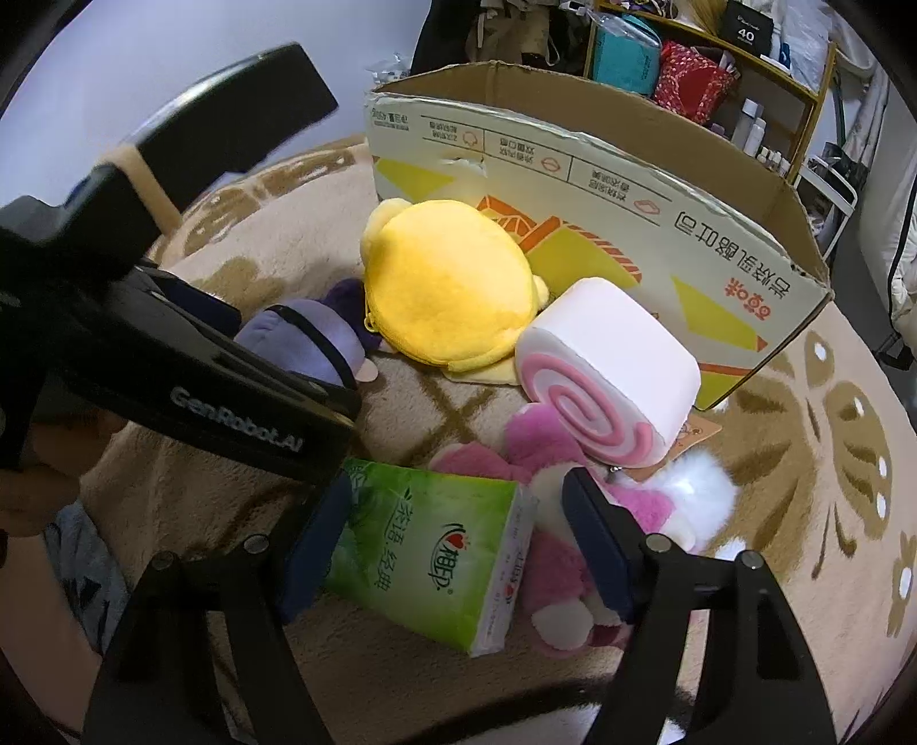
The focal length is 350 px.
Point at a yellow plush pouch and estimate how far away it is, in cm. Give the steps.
Pixel: (447, 286)
Edge pixels: (395, 350), (488, 217)
Span in the image = sqrt((488 - 395)^2 + (350 - 217)^2) = 162 px
Physical span ≈ 7.8 cm
Distance = focal length * physical span / span in the image = 350 * 7.8 / 162 = 16.9 cm
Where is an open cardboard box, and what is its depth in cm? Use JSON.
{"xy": [631, 189], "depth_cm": 11.0}
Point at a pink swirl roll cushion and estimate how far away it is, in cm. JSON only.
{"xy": [608, 372], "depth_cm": 12.5}
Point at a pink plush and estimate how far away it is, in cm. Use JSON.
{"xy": [551, 516], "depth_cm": 11.1}
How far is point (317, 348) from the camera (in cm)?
14.3
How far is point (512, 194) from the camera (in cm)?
14.7
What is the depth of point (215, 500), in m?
0.138
